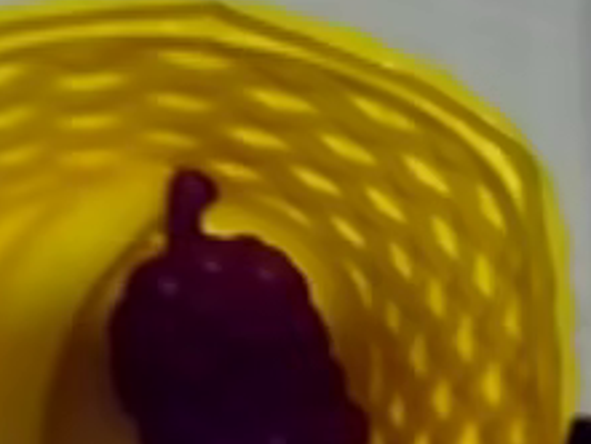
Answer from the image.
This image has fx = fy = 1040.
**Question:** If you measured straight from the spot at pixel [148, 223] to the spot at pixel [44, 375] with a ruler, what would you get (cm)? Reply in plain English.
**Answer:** It's about 5 centimetres.

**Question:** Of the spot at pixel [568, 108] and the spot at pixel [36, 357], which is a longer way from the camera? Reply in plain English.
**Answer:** I think the spot at pixel [568, 108].

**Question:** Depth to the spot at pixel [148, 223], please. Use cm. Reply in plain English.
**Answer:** Close to 29 centimetres.

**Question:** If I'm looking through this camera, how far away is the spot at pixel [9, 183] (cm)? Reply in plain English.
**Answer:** The depth is 27 centimetres.

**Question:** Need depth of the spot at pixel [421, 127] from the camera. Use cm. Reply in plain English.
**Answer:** About 25 centimetres from the camera.

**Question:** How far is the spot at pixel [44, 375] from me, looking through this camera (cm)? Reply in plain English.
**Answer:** It's 29 centimetres away.

